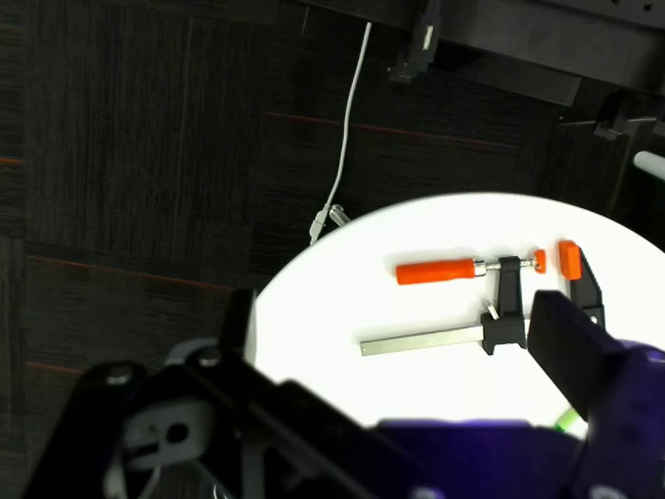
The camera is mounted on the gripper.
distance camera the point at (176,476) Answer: roughly 1.51m
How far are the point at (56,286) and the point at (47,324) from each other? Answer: roughly 0.12m
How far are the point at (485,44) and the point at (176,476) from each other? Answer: roughly 1.48m
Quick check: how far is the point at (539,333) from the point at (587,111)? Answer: roughly 1.24m
